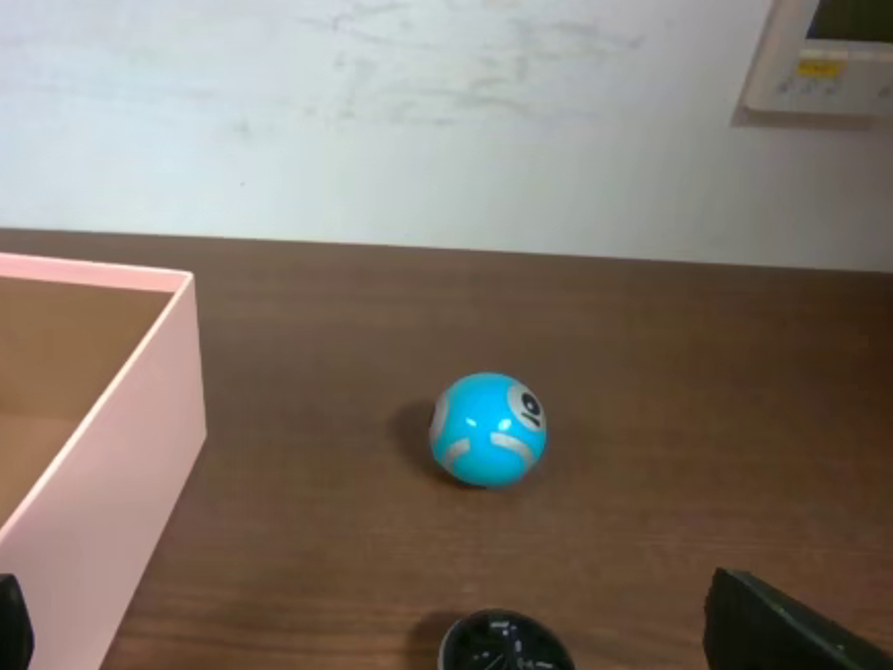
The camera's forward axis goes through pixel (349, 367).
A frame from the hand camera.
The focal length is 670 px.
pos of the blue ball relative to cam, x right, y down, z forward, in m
(0.069, 0.027, 0.326)
